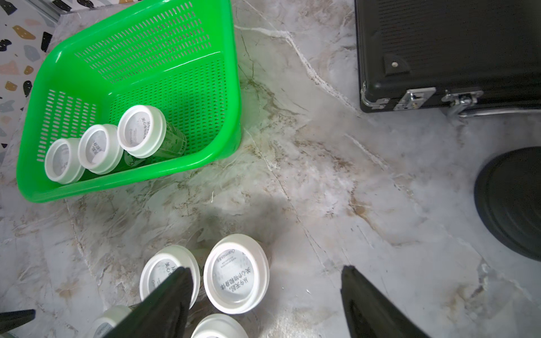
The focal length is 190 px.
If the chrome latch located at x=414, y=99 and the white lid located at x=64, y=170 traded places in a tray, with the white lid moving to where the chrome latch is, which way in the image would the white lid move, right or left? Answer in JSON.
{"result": "right"}
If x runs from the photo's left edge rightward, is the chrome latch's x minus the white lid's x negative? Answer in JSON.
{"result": "no"}
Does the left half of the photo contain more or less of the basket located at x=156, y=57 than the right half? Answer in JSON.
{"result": "more"}
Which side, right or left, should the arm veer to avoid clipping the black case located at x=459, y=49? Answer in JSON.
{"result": "left"}
